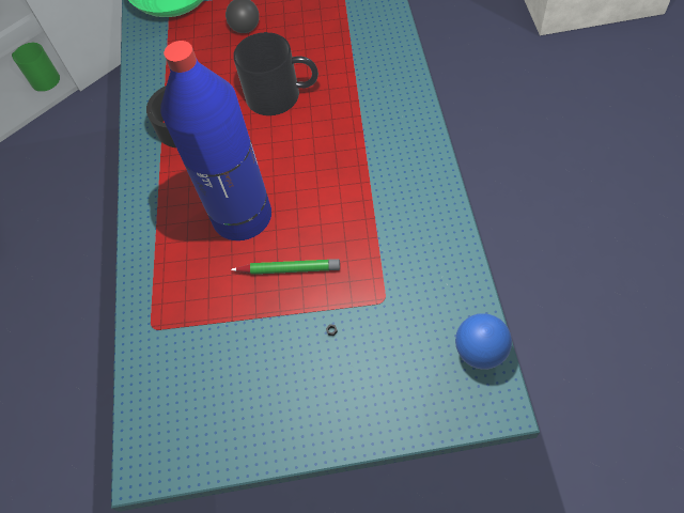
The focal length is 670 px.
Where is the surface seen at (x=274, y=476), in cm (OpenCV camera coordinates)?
(-7.9, 25.6, 77.8)

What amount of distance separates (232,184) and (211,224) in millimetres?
145

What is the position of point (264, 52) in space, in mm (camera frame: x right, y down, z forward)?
(-122, -321, 1050)

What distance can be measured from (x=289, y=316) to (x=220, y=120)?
0.905 feet

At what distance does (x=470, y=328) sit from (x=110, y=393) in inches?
39.22

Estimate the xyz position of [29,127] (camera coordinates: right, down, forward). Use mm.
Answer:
(-897, -369, 1912)

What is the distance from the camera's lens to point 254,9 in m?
1.119

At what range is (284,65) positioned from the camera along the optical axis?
98.6 cm

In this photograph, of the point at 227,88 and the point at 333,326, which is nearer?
the point at 227,88

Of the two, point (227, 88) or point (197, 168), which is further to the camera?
point (197, 168)

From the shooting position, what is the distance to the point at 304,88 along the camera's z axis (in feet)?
3.450

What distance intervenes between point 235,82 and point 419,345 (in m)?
0.545

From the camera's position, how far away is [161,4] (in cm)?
120.3

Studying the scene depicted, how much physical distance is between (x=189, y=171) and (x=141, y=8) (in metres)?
0.513

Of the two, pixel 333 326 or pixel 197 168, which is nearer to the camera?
pixel 197 168

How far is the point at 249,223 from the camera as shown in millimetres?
914

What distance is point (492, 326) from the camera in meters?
0.778

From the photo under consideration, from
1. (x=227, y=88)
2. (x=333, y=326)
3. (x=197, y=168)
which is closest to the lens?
(x=227, y=88)

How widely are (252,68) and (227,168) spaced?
0.324m

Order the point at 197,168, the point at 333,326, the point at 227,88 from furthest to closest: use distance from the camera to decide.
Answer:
the point at 333,326 → the point at 197,168 → the point at 227,88

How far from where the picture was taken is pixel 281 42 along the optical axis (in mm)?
1019

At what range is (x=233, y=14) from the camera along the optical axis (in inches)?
43.66

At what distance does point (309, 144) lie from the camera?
101.8 cm
